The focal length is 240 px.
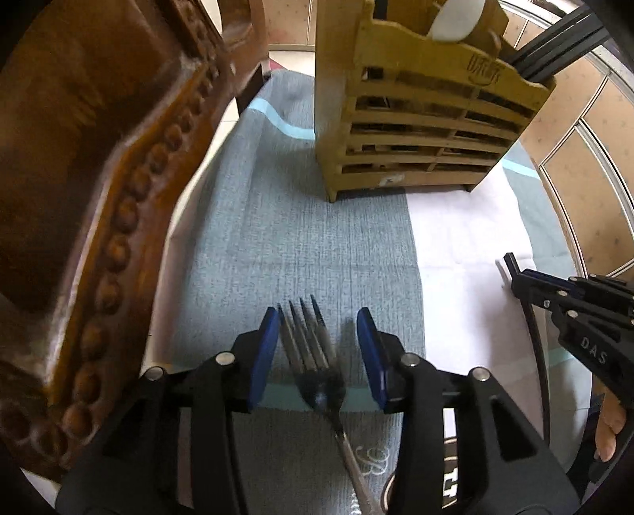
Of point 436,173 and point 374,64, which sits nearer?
point 374,64

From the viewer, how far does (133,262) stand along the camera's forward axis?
66 millimetres

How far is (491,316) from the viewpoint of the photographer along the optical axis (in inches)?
5.55

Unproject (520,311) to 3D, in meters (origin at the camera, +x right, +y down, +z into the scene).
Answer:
(0.163, 0.048, 0.141)

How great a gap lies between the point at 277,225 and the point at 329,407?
0.12 m

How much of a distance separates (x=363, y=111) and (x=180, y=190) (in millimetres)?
91

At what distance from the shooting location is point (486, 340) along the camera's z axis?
0.438 ft

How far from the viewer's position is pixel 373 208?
0.569 feet

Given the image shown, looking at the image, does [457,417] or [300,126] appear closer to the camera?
[457,417]

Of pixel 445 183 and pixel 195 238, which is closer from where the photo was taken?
pixel 195 238

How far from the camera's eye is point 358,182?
0.514ft

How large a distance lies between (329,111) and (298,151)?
0.07 metres

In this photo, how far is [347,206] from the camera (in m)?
0.17

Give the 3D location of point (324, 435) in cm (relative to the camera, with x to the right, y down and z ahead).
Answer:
(0.4, 10.3, 10.9)

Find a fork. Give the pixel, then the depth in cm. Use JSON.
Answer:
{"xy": [317, 369], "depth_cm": 12.1}

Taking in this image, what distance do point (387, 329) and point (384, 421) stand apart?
58mm

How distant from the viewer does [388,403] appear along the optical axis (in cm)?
6.0

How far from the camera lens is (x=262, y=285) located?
0.470 feet
